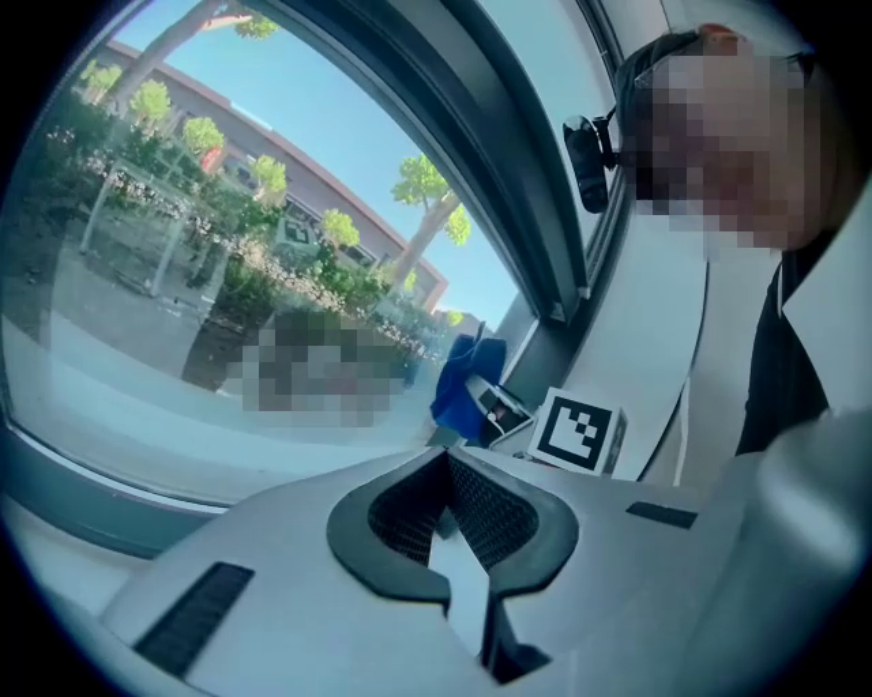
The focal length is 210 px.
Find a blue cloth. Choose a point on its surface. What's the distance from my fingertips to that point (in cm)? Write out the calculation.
Where the fingertips would meet: pixel (454, 442), depth ~ 11.0 cm
Blue cloth: pixel (453, 410), depth ~ 27.1 cm
Forward = object depth - fingertip depth = 27.1 - 11.0 = 16.1 cm
Right of the fingertips ~ 0.9 cm
Down from the fingertips ~ 3.2 cm
Distance = sqrt(forward**2 + right**2 + down**2) = sqrt(16.1**2 + 0.9**2 + 3.2**2) = 16.4 cm
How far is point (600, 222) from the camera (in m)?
0.404
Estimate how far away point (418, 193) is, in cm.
23.0
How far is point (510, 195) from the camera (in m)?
0.213
